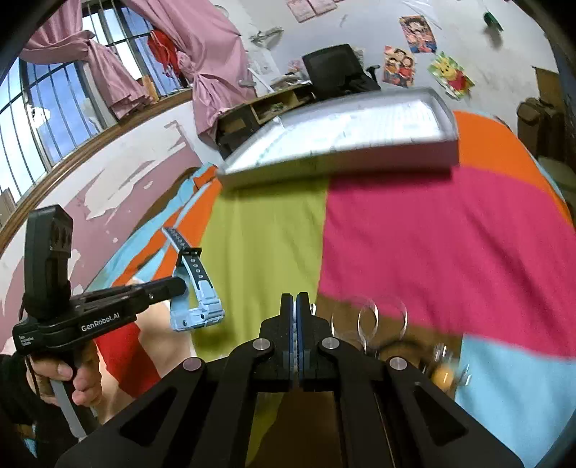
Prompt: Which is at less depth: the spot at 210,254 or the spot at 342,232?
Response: The spot at 342,232, it seems.

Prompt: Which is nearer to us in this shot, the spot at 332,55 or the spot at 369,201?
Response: Should be the spot at 369,201.

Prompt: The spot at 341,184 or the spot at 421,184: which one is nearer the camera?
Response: Closer: the spot at 421,184

